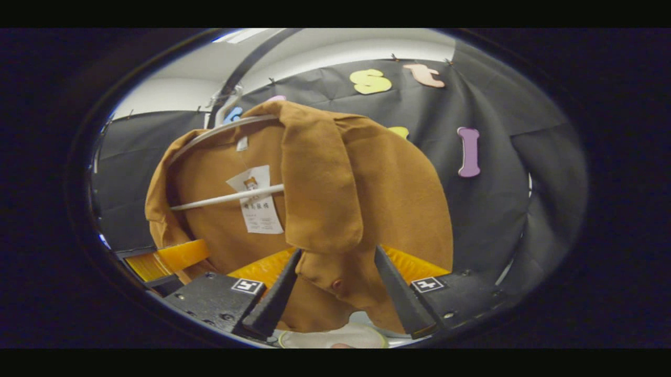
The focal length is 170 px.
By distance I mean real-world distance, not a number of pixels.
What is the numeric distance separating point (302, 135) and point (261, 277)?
0.110 m

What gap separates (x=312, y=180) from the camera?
0.377 feet

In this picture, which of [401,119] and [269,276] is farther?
[401,119]

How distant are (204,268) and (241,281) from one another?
0.165 meters

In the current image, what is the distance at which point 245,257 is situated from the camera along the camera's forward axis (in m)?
0.166

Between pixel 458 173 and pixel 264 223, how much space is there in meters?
0.778

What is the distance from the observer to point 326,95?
0.679m

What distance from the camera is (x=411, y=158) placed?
140 mm

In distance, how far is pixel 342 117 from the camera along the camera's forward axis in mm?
138

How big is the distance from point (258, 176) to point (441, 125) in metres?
0.747

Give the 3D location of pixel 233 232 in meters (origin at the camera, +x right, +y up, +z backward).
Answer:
(-0.121, -0.053, -0.164)

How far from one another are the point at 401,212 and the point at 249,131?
0.586ft

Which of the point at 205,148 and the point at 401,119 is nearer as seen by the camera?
the point at 205,148

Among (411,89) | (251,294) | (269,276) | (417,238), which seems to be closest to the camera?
(251,294)

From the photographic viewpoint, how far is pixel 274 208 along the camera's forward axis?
157mm

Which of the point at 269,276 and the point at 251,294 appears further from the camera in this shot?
the point at 269,276

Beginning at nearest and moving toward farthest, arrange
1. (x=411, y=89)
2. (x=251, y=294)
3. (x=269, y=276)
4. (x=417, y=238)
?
(x=251, y=294) → (x=269, y=276) → (x=417, y=238) → (x=411, y=89)

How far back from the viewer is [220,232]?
0.161m

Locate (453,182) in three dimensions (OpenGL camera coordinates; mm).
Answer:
(532, 52, -627)

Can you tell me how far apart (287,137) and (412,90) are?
749mm

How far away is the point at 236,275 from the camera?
0.081m

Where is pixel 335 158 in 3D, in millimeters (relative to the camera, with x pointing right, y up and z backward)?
(-1, 27, -117)

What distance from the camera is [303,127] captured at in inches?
4.25
